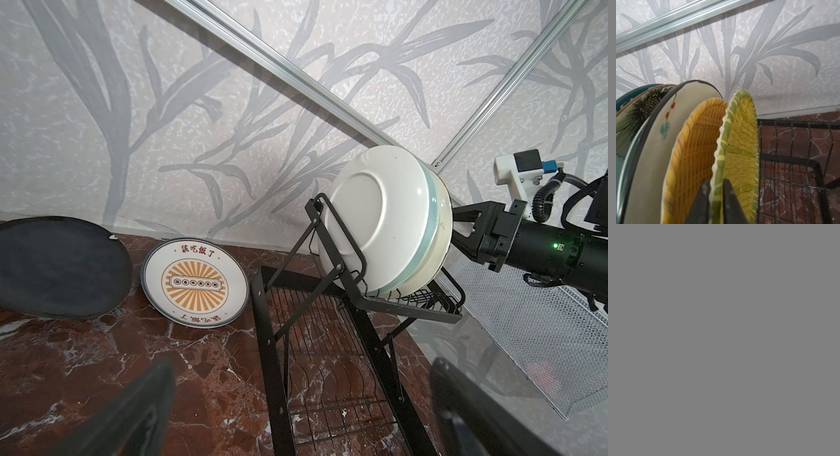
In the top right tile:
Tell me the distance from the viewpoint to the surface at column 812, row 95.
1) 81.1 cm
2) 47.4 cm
2
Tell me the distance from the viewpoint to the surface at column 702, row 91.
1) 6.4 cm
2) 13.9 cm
2
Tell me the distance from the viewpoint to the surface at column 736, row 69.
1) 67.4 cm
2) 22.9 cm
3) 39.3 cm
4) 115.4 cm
3
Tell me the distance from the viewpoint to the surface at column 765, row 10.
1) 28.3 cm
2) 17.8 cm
1
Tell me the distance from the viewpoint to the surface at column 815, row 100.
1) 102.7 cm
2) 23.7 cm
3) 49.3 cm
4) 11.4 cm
3
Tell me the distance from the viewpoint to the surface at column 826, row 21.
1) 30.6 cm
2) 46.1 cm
1
